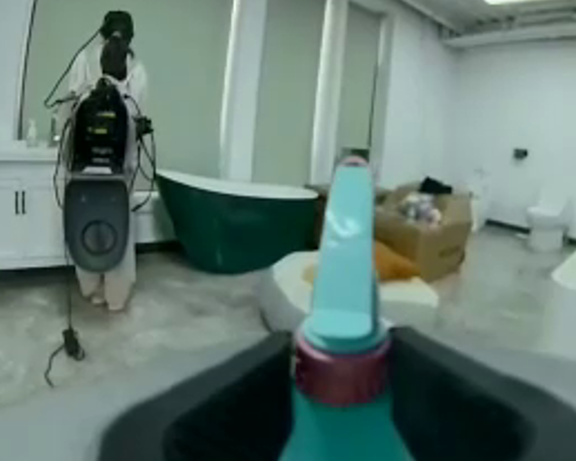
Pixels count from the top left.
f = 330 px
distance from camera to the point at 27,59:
210.8 centimetres.
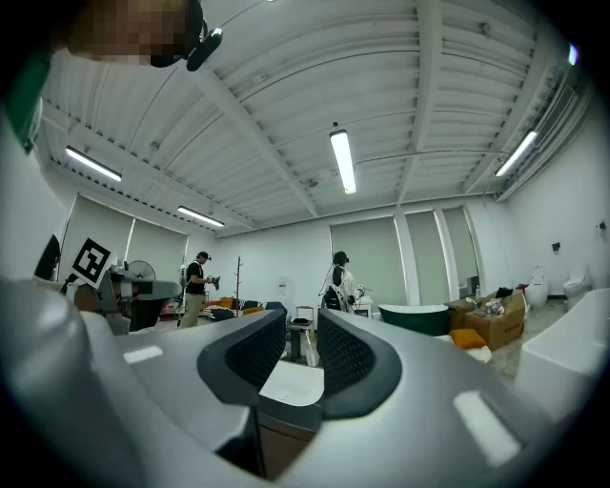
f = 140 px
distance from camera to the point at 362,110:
149.2 centimetres.
